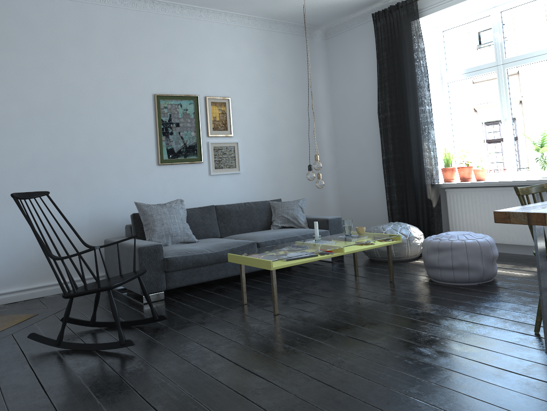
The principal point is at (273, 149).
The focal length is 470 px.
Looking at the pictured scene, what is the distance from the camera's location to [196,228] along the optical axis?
5.05m

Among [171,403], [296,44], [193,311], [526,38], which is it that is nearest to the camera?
[171,403]

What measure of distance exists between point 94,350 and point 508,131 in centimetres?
470

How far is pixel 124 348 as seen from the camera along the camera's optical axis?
114 inches

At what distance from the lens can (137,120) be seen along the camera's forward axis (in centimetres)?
524

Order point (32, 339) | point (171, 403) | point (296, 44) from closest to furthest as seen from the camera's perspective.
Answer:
point (171, 403) → point (32, 339) → point (296, 44)

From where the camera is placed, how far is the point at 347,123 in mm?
6727

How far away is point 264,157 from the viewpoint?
6189 millimetres

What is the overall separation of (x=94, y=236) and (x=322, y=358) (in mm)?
3168

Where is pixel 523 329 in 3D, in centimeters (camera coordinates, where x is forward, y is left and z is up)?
(271, -144, -104)

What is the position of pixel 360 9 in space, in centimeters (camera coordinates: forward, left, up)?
(622, -115, 184)

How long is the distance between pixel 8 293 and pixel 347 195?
4.31 meters

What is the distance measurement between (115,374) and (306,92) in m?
4.86

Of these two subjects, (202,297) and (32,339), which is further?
(202,297)

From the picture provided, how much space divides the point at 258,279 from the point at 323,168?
2.53 m

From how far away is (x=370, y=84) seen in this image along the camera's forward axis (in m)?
6.35

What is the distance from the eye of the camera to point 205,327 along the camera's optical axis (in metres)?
3.19

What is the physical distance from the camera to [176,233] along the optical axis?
4.62m

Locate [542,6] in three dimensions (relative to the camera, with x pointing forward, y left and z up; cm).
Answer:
(501, -286, 152)

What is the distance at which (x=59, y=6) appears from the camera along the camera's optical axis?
16.0ft

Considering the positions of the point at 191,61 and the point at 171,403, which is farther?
the point at 191,61

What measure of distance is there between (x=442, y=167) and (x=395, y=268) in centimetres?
181

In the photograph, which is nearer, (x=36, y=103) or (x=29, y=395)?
(x=29, y=395)
